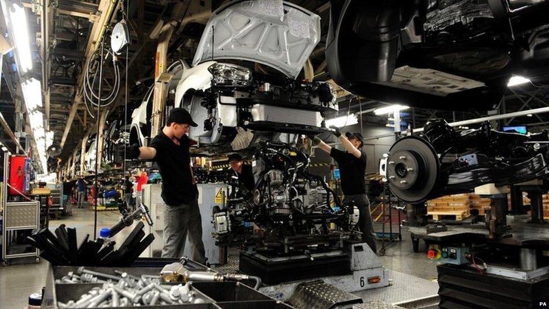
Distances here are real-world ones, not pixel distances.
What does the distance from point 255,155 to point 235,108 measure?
2.18 ft

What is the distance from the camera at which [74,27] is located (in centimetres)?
669

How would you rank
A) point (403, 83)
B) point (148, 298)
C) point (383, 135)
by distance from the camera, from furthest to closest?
point (383, 135), point (403, 83), point (148, 298)

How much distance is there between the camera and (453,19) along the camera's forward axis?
71.4 inches

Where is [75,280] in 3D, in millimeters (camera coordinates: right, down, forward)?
(-847, 536, 1614)

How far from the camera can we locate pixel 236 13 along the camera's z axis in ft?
13.0

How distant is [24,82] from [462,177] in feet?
21.0

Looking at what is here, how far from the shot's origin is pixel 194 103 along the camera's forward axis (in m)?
4.63

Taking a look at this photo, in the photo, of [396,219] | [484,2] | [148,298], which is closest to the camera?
[148,298]

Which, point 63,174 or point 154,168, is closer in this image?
point 154,168

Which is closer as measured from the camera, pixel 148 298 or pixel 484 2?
pixel 148 298

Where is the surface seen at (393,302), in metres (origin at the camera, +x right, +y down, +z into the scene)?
(1.01, 1.26, 3.24)

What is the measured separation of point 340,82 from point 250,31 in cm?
211

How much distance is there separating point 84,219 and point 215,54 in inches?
390

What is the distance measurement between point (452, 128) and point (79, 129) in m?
17.0

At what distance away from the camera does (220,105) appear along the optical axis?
12.5 ft

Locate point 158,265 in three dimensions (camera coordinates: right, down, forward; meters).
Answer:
(-0.63, 0.60, 2.06)

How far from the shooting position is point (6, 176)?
5328mm

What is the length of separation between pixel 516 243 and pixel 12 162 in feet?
22.4

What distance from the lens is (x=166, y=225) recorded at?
3.62 meters

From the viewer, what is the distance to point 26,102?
719cm

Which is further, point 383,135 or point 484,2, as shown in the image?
point 383,135

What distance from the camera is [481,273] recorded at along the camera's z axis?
2.58 metres
